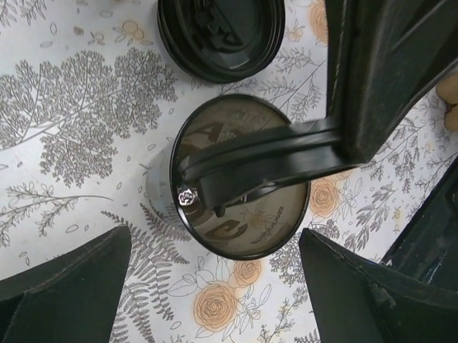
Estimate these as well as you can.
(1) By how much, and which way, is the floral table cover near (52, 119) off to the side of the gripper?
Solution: Left by 4.4 inches
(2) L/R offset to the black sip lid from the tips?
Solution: Right by 0.1 inches
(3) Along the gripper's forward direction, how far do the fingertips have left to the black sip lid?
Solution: 6.2 inches
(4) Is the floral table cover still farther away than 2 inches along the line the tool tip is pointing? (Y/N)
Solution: Y
